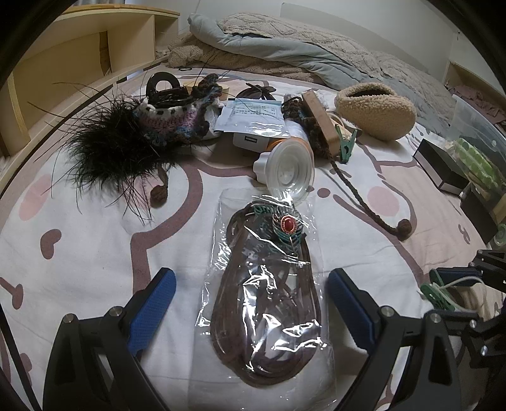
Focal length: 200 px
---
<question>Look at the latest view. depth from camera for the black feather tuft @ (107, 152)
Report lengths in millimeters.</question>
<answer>From where the picture was taken, the black feather tuft @ (107, 152) is about 140mm away.</answer>
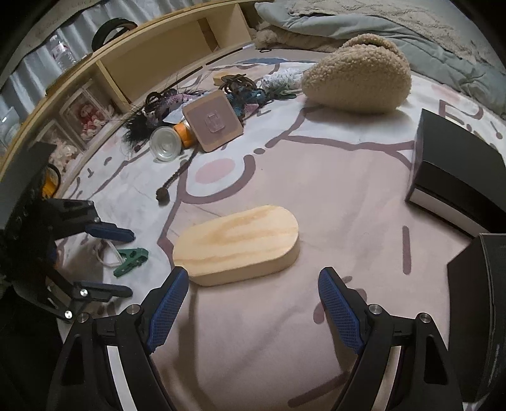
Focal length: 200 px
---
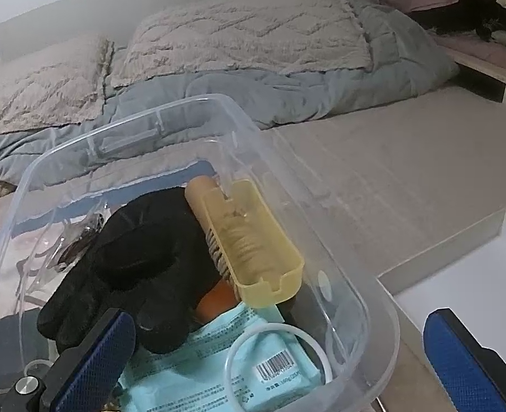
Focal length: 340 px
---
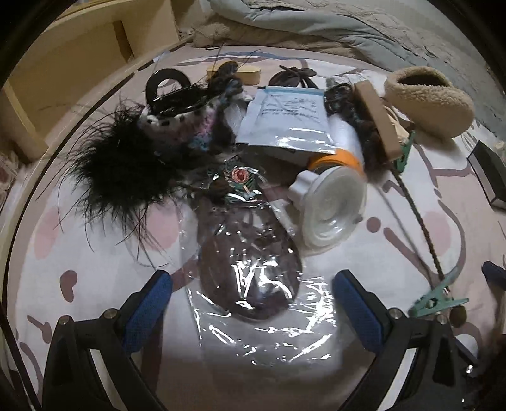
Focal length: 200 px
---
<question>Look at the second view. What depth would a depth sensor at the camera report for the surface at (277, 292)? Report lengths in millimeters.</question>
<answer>The depth of the surface at (277, 292) is 124mm.</answer>
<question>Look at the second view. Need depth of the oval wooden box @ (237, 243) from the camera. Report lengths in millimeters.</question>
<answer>The oval wooden box @ (237, 243) is at a depth of 129mm.</answer>
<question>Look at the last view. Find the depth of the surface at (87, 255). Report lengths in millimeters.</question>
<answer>The surface at (87, 255) appears at a camera distance of 120mm.</answer>
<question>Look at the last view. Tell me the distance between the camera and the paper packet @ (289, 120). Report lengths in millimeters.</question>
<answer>The paper packet @ (289, 120) lies at roughly 137mm from the camera.</answer>
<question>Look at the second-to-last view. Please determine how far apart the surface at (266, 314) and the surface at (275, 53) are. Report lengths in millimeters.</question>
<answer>The direct distance between the surface at (266, 314) and the surface at (275, 53) works out to 737mm.</answer>
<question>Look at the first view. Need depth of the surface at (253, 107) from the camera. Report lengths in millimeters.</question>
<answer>The surface at (253, 107) is at a depth of 200mm.</answer>
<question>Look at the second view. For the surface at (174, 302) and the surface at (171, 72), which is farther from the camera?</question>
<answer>Of the pair the surface at (174, 302) and the surface at (171, 72), the one farther out is the surface at (171, 72).</answer>
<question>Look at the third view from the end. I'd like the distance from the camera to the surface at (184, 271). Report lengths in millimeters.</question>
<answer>The camera is separated from the surface at (184, 271) by 115mm.</answer>
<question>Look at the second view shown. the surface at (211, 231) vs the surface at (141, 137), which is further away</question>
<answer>Checking the surface at (211, 231) against the surface at (141, 137), the farther from the camera turns out to be the surface at (141, 137).</answer>
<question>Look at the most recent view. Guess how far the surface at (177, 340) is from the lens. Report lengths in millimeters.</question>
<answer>The camera sees the surface at (177, 340) at a depth of 96mm.</answer>
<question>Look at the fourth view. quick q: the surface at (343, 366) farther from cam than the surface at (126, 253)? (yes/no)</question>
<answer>no</answer>
